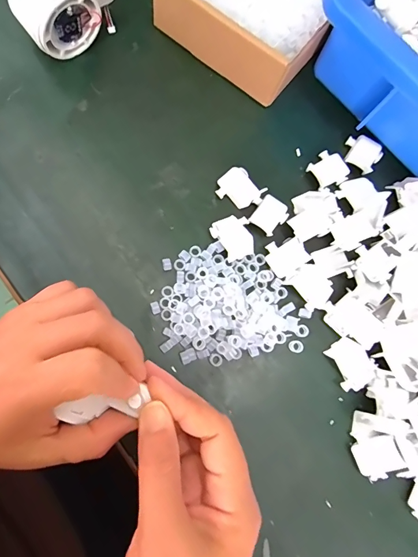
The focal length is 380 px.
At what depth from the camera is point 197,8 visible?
28.1cm

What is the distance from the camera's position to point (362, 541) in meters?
0.280

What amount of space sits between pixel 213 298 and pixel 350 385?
11.4 cm

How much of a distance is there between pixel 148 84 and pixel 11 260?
18.8cm

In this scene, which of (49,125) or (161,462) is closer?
(161,462)

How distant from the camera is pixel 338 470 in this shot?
0.286 m

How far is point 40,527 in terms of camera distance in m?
0.297

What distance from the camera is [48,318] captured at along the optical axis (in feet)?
0.643

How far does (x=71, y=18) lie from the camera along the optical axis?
26.8cm

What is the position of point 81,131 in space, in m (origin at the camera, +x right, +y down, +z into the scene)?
(-0.107, -0.123, 0.294)

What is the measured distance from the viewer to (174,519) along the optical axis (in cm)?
18.7

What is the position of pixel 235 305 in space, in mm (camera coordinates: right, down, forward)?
(17, 18, 280)

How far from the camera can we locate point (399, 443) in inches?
11.05

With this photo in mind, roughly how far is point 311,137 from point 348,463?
251mm

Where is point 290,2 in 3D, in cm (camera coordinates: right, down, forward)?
(6.3, -22.1, 29.6)

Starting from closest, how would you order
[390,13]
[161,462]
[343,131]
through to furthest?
1. [161,462]
2. [390,13]
3. [343,131]

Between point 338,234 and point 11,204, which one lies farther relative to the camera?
point 338,234

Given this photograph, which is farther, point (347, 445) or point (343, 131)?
point (343, 131)

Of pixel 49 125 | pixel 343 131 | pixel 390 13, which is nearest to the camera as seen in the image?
pixel 390 13

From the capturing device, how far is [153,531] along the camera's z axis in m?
0.187

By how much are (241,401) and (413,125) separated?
24.5cm

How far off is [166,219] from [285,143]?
0.122 metres

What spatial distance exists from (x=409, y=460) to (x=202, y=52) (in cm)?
34.2
